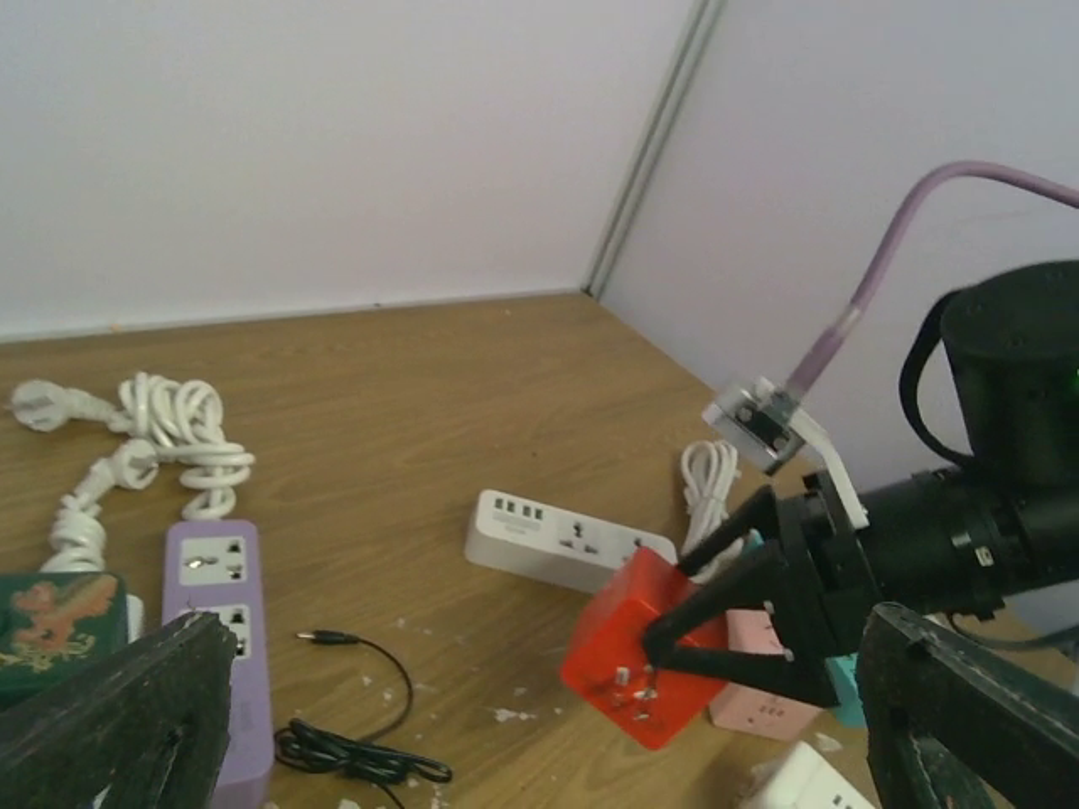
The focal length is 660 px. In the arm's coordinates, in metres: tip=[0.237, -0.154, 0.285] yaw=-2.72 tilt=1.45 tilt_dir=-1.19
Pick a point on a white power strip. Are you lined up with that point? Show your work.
White power strip: at (526, 538)
Going straight down, the gripper lands: below the picture
Error right in the picture ~ 0.074 m
Error up in the picture ~ 0.288 m
Picture right, in the arm's axes = (cos(yaw), sin(yaw)) = (cos(-2.72), sin(-2.72)) = (-0.912, -0.409)
Picture up, in the arm's axes = (-sin(yaw), cos(yaw)) = (0.409, -0.912)
Move = error right * picture right + error up * picture up = 0.074 * (-0.912, -0.409) + 0.288 * (0.409, -0.912) = (0.050, -0.293) m
New position = tip + move = (0.237, -0.154) + (0.050, -0.293) = (0.287, -0.447) m
Length of the move = sqrt(0.050**2 + (-0.293)**2) = 0.297 m
Lined up (within 0.02 m)? 0.297 >= 0.02, so no
